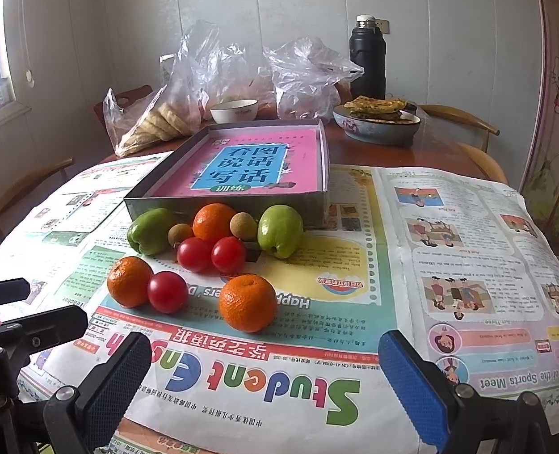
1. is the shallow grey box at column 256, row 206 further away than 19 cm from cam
Yes
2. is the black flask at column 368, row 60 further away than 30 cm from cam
Yes
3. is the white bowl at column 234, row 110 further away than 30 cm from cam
Yes
